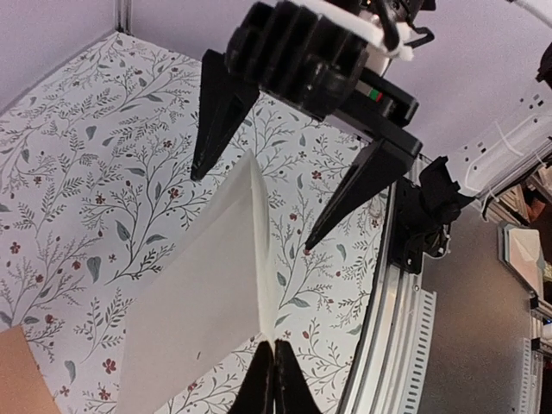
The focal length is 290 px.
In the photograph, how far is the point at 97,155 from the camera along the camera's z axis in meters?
0.387

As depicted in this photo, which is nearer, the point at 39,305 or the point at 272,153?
the point at 39,305

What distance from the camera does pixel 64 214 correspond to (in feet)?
1.078

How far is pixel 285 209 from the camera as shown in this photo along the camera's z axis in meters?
0.440

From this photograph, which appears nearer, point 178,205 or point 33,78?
point 178,205

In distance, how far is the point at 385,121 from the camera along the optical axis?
0.138 m

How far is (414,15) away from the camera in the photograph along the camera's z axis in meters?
0.146

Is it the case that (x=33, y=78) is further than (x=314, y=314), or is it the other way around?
(x=33, y=78)

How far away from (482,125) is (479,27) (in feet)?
0.743

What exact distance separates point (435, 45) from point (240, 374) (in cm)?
61.1

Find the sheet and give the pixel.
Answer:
[208,294]

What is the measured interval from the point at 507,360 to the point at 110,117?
89.3 centimetres

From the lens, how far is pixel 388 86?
136mm

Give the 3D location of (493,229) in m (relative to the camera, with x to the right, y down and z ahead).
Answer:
(0.552, 0.068, 0.594)

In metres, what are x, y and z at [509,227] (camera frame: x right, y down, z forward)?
(0.621, 0.064, 0.602)

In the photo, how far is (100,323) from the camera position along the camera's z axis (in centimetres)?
28.3

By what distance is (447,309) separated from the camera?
434 mm

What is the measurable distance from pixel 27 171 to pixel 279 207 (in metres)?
0.400
